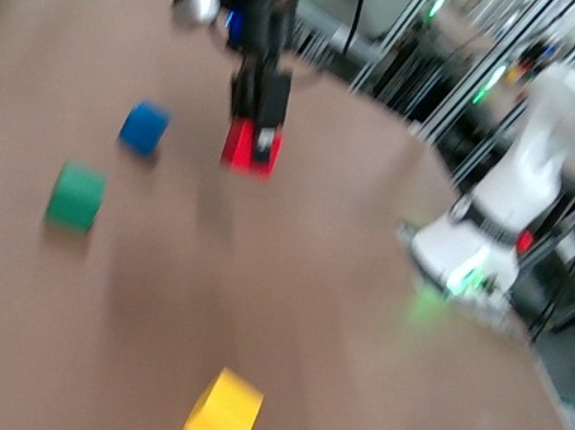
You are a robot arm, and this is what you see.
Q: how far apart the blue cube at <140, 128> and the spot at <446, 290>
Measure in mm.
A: 613
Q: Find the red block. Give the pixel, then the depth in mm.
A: <246, 140>, 663 mm
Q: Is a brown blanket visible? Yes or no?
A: No.
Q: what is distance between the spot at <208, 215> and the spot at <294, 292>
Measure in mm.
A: 159
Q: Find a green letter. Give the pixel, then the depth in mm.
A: Not in the image.
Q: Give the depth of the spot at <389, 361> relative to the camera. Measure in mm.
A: 811
